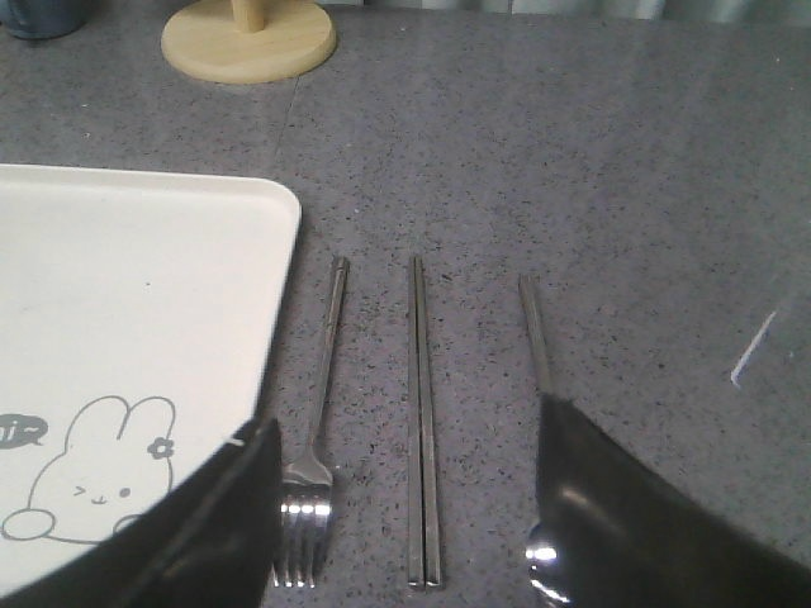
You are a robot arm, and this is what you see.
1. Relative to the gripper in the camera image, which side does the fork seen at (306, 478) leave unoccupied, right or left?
right
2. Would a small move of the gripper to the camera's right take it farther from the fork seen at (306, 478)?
yes
